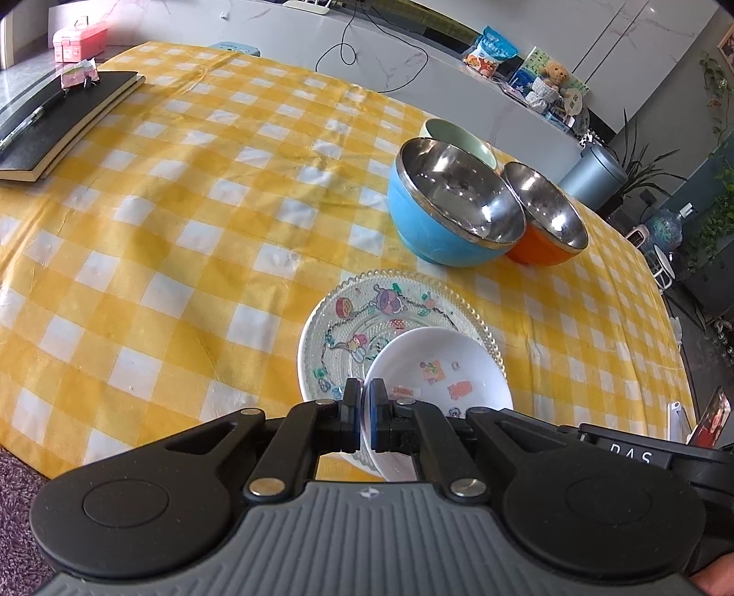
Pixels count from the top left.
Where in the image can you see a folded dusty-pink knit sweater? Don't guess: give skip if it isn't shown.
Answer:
skip
depth of the steel bowls @ [463, 192]
Say it as you would aloud. Don't guess: give skip if it isn't shown.
Answer:
Thirty-one centimetres
depth from camera for point [183, 242]
Say it as you would aloud.
Answer:
Twenty-two centimetres
I'd like the distance from the camera to point [422, 272]. Say it as you would aloud.
Answer:
Thirty centimetres
